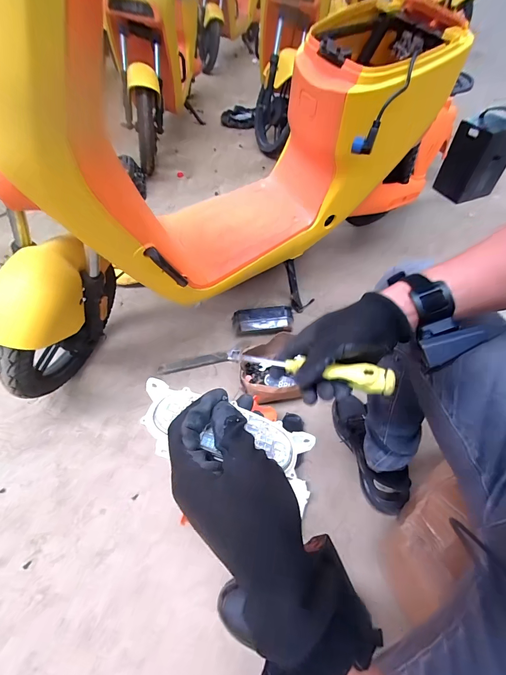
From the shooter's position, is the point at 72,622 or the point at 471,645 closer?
the point at 471,645

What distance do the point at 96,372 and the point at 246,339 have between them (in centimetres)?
45.6

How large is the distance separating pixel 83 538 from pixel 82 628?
0.146 metres

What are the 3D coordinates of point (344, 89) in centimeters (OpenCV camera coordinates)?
(18.8, -50.6, 60.5)

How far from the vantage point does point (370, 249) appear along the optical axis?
120.0cm

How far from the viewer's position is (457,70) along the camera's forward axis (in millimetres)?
664

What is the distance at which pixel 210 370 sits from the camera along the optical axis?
2.848ft

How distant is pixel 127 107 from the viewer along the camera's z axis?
1439 mm

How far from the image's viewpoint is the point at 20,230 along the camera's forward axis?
1.841 ft

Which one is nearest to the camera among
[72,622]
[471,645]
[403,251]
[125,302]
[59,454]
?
[471,645]

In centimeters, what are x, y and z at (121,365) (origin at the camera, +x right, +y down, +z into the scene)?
(-39.8, 8.6, 89.3)

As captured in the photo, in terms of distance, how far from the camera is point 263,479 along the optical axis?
0.630 feet

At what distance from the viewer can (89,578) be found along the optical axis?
592 mm

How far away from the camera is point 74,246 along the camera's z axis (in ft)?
1.960

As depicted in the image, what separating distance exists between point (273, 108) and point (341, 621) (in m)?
1.962

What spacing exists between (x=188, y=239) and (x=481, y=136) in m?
1.221

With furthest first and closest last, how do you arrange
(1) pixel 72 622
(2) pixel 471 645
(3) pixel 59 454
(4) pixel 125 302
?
(4) pixel 125 302 > (3) pixel 59 454 > (1) pixel 72 622 > (2) pixel 471 645

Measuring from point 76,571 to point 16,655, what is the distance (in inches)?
5.40

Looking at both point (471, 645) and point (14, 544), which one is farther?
point (14, 544)

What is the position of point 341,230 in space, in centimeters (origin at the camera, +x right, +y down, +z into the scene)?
(35.9, -43.4, 119.4)

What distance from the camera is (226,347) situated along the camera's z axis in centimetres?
90.0

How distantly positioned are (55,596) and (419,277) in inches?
33.21

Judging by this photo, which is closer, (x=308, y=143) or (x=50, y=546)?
(x=50, y=546)
